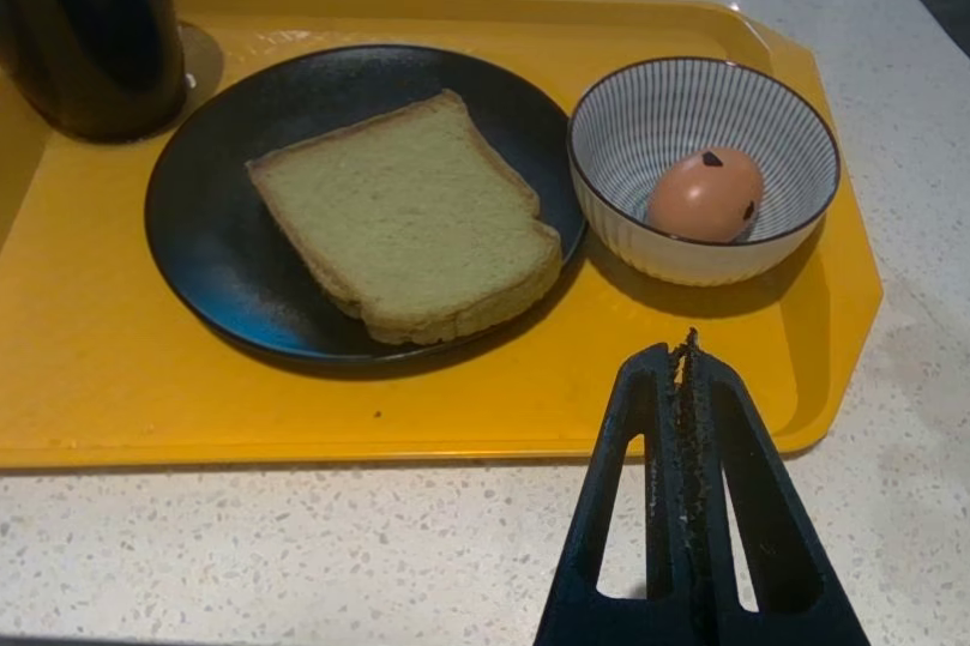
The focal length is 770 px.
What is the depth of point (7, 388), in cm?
31.8
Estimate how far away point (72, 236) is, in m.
0.357
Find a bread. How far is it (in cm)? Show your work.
Location: (405, 217)
Edge pixels: (315, 279), (509, 167)
Apparent size = √((509 − 315)² + (279 − 167)²) = 224 px
True size ≈ 10.2 cm
Distance from the camera = focal length × true size ÷ apparent size = 770 × 10.2 ÷ 224 = 35.1 cm
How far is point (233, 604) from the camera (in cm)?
28.7
